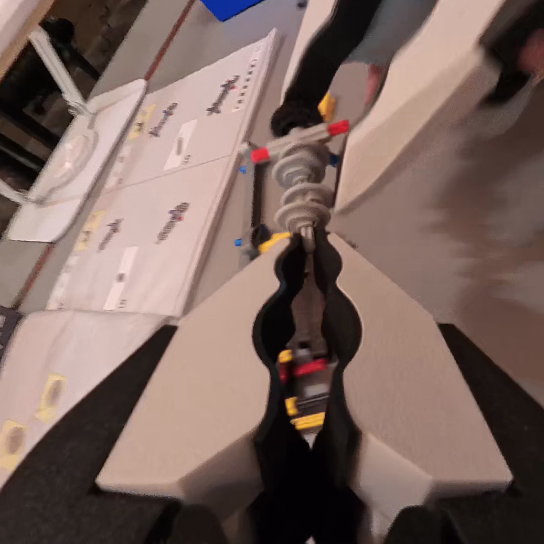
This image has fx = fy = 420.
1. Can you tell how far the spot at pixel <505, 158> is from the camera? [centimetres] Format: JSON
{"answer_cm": 18.4}
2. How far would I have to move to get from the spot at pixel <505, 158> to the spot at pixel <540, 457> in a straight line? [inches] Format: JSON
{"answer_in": 6.3}
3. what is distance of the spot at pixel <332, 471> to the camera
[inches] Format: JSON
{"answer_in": 6.5}
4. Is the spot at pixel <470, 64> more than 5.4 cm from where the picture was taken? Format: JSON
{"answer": true}
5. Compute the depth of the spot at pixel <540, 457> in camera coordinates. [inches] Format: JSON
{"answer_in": 2.5}
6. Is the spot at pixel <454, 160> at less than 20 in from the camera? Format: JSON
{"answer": true}
